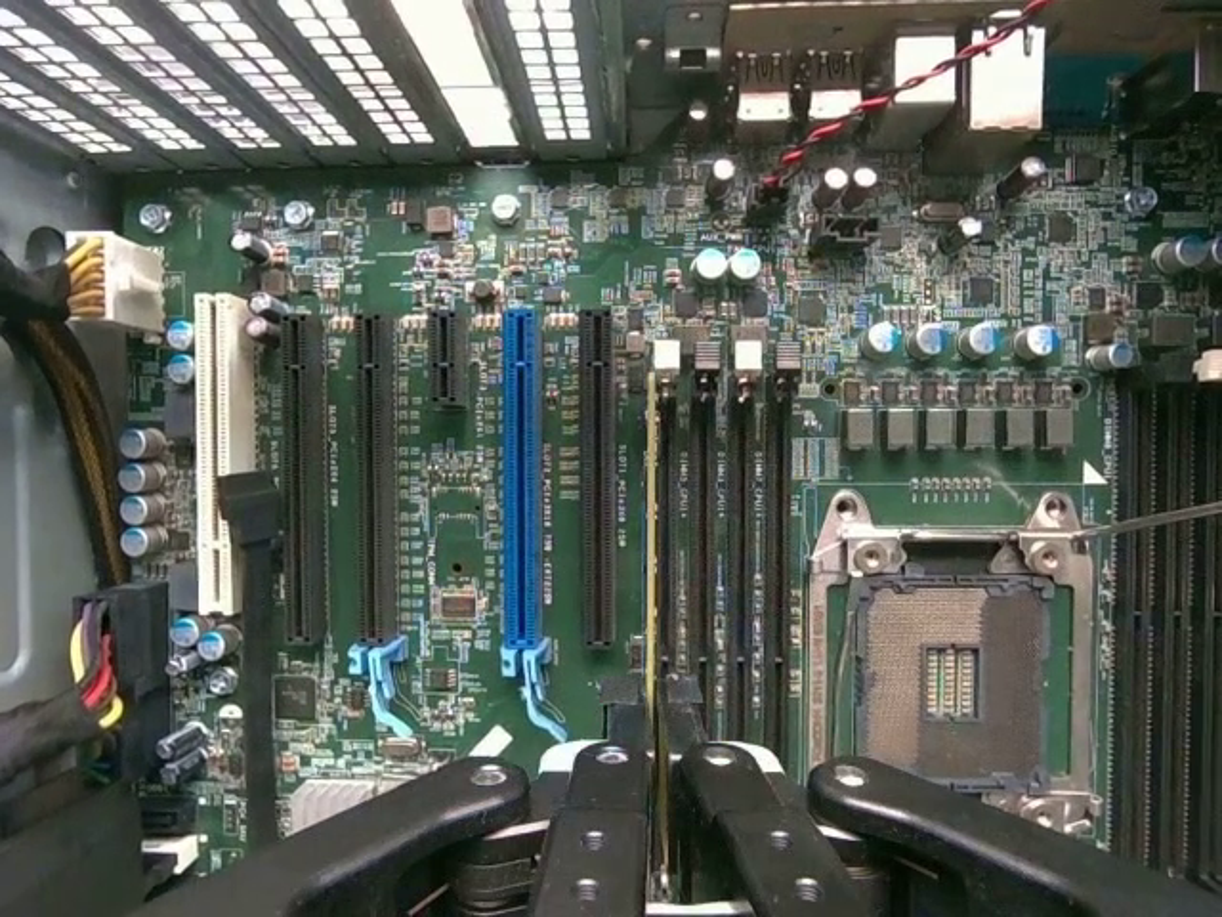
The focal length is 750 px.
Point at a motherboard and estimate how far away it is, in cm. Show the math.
Pixel: (592, 428)
Edge pixels: (124, 513), (1113, 484)
Apparent span = √((1113 − 124)² + (513 − 484)²) = 989 px
Actual span ≈ 27.2 cm
Depth = focal length × actual span ÷ apparent span = 750 × 27.2 ÷ 989 = 20.6 cm
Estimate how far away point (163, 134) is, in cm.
18.9
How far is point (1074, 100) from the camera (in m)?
0.197
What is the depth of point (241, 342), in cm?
20.4
